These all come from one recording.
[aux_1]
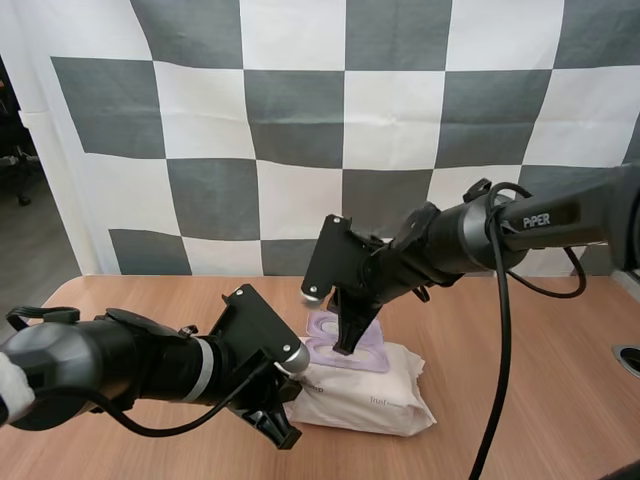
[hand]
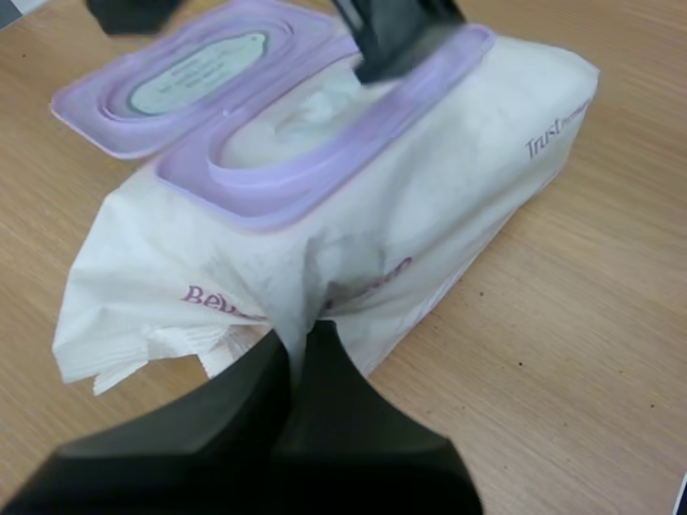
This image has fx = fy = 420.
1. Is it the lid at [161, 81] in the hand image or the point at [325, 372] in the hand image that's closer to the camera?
The point at [325, 372] in the hand image
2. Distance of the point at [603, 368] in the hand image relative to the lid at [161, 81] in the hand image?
About 21.9 centimetres
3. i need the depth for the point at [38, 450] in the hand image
About 16.4 centimetres
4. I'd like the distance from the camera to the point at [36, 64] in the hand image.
About 26.4 centimetres
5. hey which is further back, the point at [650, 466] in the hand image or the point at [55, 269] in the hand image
The point at [55, 269] in the hand image
